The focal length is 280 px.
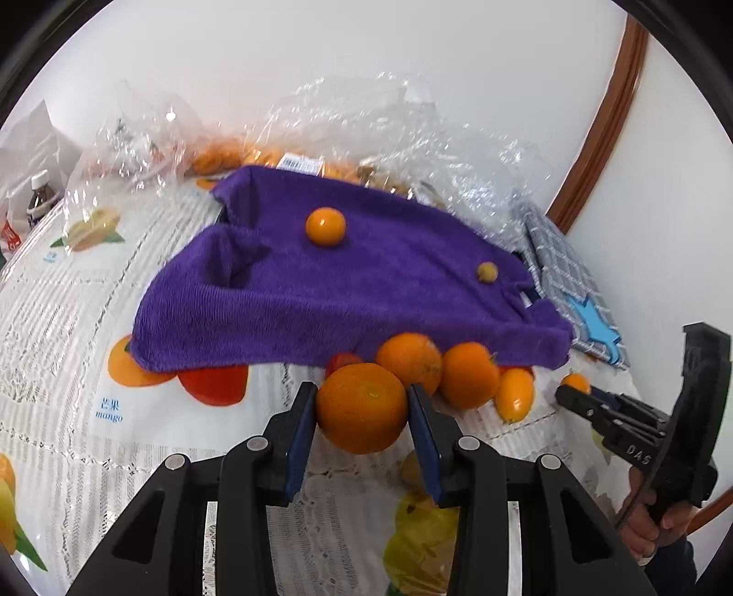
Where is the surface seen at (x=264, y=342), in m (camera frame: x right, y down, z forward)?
(-0.051, 0.013, 0.141)

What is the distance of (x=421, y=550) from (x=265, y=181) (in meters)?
0.32

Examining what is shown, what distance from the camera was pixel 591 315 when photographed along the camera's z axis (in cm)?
35.8

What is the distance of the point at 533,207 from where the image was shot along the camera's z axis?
44.0cm

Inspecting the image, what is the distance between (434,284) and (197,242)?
0.678 ft

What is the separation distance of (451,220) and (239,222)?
0.26 metres

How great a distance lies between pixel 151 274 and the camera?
0.16 meters

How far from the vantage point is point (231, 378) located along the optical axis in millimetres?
134

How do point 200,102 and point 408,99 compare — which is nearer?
point 200,102

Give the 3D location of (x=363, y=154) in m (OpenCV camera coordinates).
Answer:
(0.001, -0.242, 0.366)

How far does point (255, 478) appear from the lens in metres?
0.06

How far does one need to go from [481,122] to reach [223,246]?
20.97 inches

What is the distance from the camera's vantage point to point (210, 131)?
0.27 metres

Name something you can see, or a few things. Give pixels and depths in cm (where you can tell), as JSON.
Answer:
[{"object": "oval kumquat", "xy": [516, 394], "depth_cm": 16.9}, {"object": "bottle", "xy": [41, 195]}, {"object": "yellow-green fruit", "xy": [487, 273], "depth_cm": 29.8}, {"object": "purple towel", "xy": [344, 284], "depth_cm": 21.4}]

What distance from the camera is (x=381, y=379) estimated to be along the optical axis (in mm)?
114

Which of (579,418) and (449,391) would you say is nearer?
(449,391)

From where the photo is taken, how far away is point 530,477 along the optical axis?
0.06 metres

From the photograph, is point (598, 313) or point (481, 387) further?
point (598, 313)
